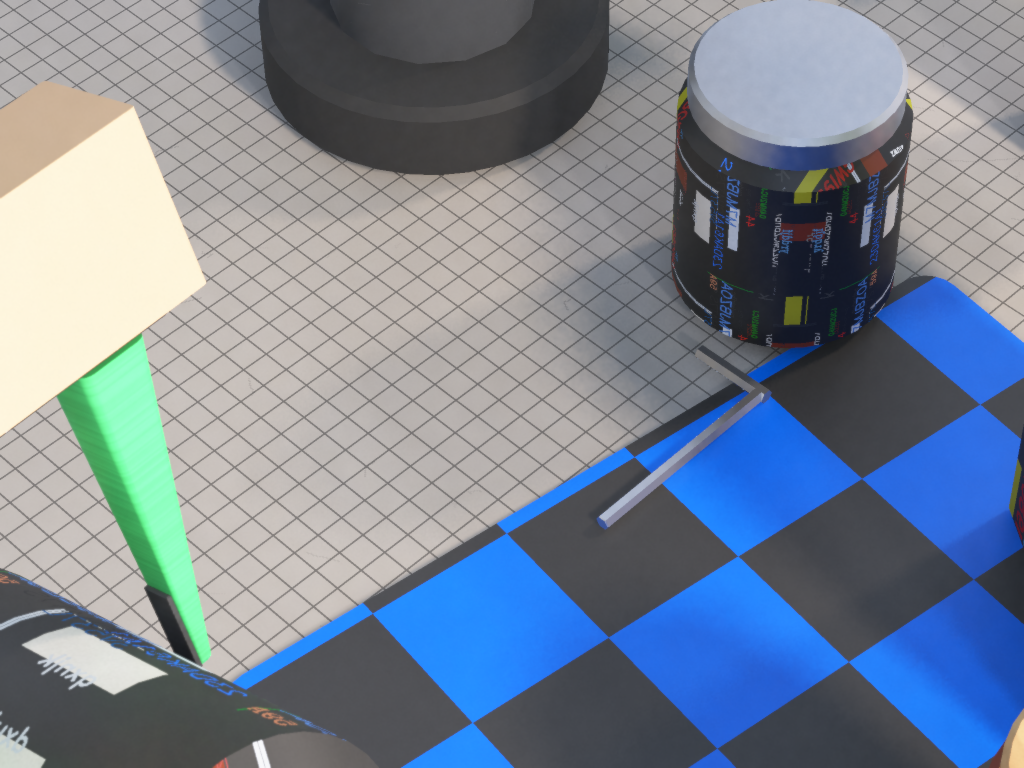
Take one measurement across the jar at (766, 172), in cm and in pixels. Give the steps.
True size ≈ 8.0 cm
Edge pixels: (675, 169), (905, 178)
Size in the image = √((905 - 675)² + (178 - 169)²) = 230 px
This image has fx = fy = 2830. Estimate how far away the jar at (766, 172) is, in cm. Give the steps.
Depth = focal length × true size / size in the image = 2830 × 8.0 / 230 = 98.4 cm
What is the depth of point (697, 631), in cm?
93.8
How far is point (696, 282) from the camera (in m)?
1.014
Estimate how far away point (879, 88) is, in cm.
96.2
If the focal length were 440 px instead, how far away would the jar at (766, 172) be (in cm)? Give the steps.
Depth = focal length × true size / size in the image = 440 × 8.0 / 230 = 15.3 cm
